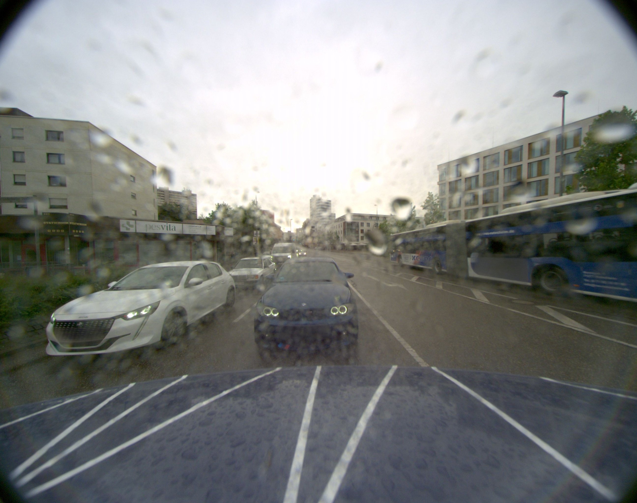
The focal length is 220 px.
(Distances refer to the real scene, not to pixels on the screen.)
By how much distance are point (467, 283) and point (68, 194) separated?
139 ft

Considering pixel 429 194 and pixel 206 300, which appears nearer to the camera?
pixel 206 300

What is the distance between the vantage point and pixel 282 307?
3.54 m

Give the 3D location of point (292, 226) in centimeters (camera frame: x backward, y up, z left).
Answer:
(-6505, 787, 808)

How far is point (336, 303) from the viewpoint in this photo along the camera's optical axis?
3.73 m

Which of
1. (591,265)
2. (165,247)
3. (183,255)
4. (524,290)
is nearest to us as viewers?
(591,265)

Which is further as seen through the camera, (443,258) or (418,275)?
(418,275)

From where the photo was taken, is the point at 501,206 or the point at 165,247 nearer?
the point at 165,247

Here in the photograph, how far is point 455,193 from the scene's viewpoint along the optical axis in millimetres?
48232

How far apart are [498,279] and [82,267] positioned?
24.2m

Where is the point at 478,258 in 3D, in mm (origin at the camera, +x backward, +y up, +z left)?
(-9559, -169, -6794)

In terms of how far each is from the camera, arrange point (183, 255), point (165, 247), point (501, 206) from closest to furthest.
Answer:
1. point (165, 247)
2. point (183, 255)
3. point (501, 206)

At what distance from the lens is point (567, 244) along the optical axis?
7.05 metres

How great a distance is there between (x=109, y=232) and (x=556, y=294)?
22140 mm

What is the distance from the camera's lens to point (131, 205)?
35395mm

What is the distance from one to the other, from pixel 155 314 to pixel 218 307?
2186mm

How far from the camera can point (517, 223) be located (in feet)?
25.2

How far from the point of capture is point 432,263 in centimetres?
1343

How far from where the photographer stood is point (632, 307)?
16.8 feet

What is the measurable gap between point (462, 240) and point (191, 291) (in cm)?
1115

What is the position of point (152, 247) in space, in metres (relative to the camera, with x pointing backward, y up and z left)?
(-17.27, 0.47, 12.94)

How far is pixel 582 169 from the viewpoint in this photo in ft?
37.0

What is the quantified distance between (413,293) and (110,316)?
8.36m
